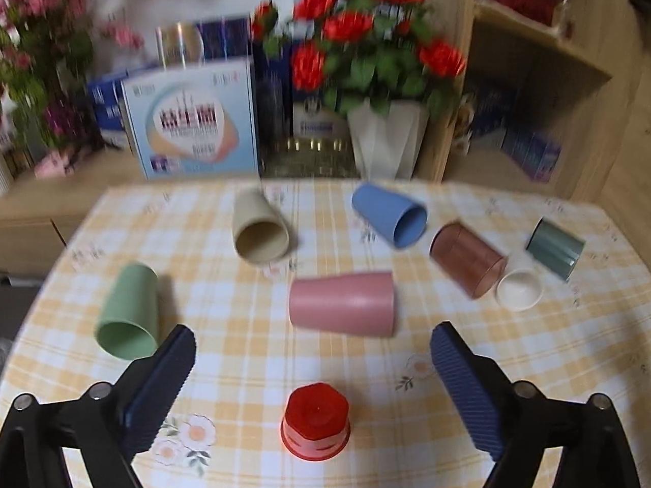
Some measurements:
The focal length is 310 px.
As a diptych made by cutting this image in two, which panel shows the brown cup near [461, 252], right or left?
Answer: right
Sweeping sideways from the photo's centre, which direction gets you to the edge without ever passing the boxed product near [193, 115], right or left?
Answer: right
Would a coin placed midway between the pink cup near [357, 305] and the boxed product be on the right of the boxed product in the photo?
Answer: yes
Does a band rising from the image's bottom edge touch the boxed product before it touches the red cup near [314, 431]?
Answer: no
A puck slides from the brown cup near [461, 252] horizontally toward the right border of the image. Will it go over the image's central vertical line?
Answer: no
Which piece, right or left, would the red cup near [314, 431] land in if the picture were sliced top to bottom at a point between the red cup near [314, 431] and the teal cup near [125, 332]?
Answer: right
